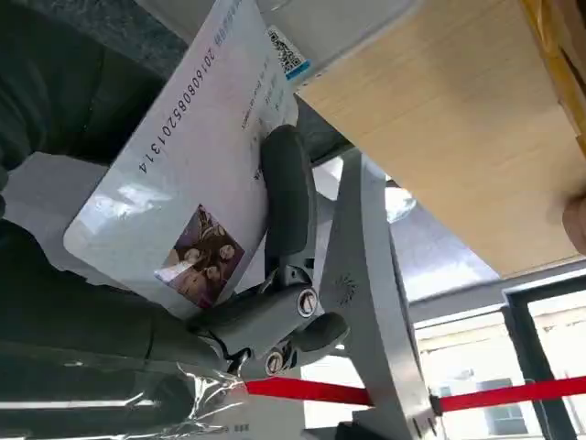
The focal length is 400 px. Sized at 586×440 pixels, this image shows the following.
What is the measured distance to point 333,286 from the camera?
1.342 metres

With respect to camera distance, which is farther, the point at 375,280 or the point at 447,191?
the point at 375,280

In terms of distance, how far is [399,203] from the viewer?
1.815 metres

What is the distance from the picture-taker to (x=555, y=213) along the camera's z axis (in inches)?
15.59

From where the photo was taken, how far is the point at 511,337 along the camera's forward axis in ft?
10.821

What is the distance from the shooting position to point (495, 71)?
221 millimetres

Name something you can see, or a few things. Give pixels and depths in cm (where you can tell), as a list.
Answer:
- card (193, 175)
- sensor (320, 27): 15.1 cm

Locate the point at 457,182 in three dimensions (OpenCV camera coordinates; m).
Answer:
(0.131, -0.030, 0.322)

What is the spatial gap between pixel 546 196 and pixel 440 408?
128.7cm

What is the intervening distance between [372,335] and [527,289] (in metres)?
2.797

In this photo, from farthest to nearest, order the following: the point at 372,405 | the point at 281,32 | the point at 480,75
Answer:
the point at 372,405, the point at 480,75, the point at 281,32

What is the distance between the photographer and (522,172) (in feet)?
1.054

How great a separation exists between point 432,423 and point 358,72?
49.20 inches

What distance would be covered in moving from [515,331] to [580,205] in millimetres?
3422

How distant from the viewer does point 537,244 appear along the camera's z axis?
46.0 centimetres

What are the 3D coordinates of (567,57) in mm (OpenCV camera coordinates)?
(87, -52, 128)

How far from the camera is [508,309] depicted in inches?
132.41

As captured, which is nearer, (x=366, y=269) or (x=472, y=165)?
(x=472, y=165)
